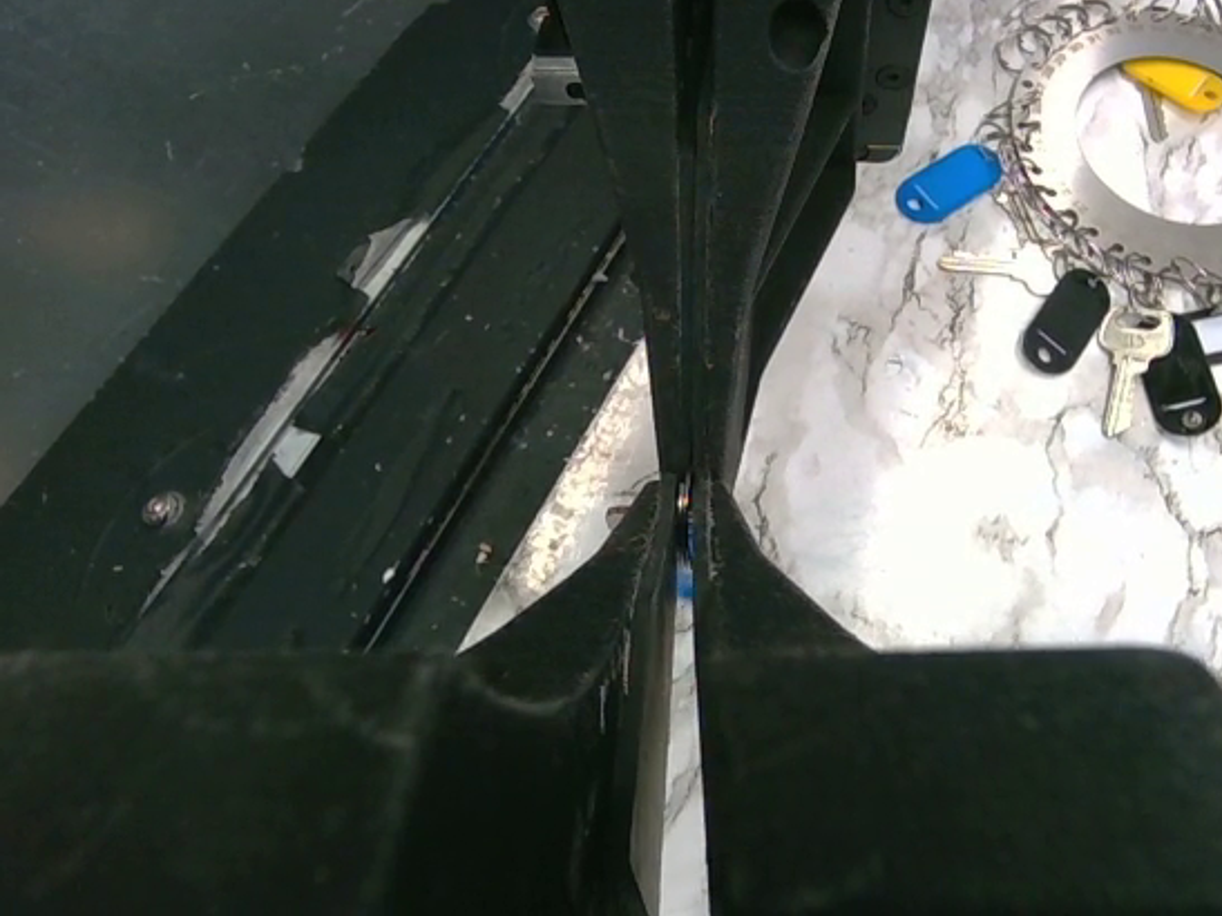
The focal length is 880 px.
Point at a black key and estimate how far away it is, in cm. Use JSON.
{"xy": [1075, 309], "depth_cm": 32.6}
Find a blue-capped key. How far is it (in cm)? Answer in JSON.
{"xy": [946, 186], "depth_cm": 34.8}
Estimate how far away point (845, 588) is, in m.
0.282
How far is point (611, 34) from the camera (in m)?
0.119
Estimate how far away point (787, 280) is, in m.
0.174
